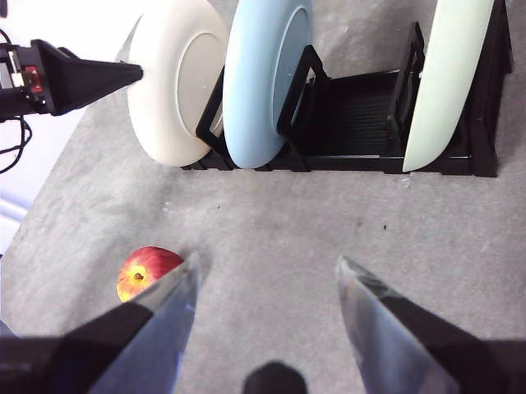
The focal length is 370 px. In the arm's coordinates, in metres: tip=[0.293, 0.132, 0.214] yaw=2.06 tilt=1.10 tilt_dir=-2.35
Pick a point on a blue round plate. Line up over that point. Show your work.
Blue round plate: pixel (271, 33)
Spot straight below the gripper: (406, 373)
Gap right in the image ≈ -0.014 m
Gap up in the image ≈ 0.210 m
Image right, in the arm's axes = (cos(yaw), sin(yaw)) = (cos(2.06), sin(2.06)) = (-0.470, 0.883)
Image up, in the arm's axes = (-sin(yaw), cos(yaw)) = (-0.883, -0.470)
Move = gap right * image right + gap up * image up = -0.014 * (-0.470, 0.883) + 0.210 * (-0.883, -0.470) = (-0.179, -0.111) m
Target = tip + move = (0.293, 0.132) + (-0.179, -0.111) = (0.114, 0.021) m
Distance to move = sqrt((-0.179)^2 + (-0.111)^2) = 0.211 m
Lined up already (within 0.02 m)? 0.211 >= 0.02, so no
